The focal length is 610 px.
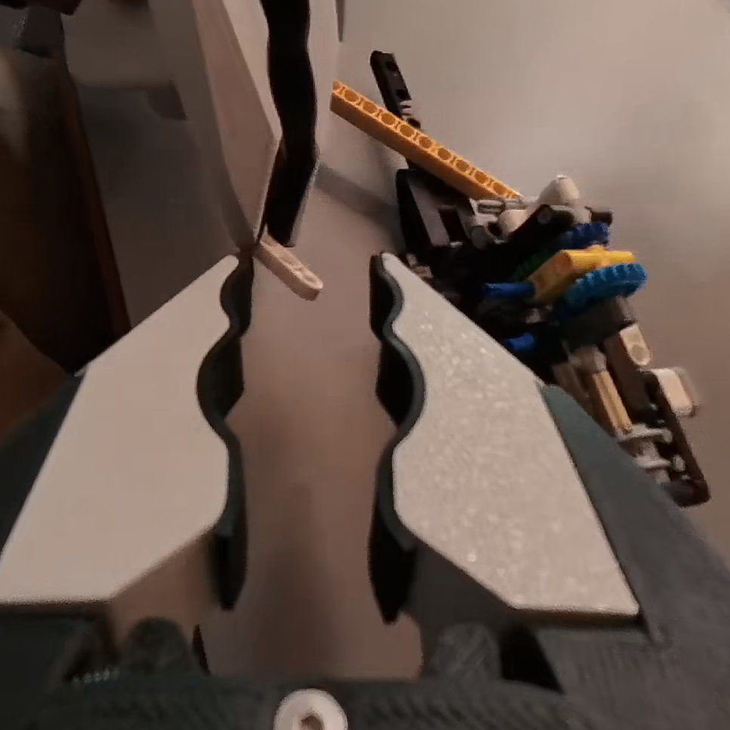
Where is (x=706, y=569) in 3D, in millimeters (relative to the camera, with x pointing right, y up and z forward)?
(37, -21, 73)

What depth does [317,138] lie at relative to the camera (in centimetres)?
14.8

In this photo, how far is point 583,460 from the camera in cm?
8.4

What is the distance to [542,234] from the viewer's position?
0.605ft

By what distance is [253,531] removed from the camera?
0.533ft

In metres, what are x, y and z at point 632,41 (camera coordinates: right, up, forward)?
(0.165, 0.207, 0.378)

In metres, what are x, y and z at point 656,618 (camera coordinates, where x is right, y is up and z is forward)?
(0.029, -0.025, 0.068)

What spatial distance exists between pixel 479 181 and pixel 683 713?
19.4 centimetres

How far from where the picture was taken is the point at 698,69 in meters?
0.39

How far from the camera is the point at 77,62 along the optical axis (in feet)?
0.48

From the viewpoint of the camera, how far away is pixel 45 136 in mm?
200

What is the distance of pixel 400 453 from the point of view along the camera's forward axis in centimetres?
8.3

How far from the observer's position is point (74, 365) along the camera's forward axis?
0.18m
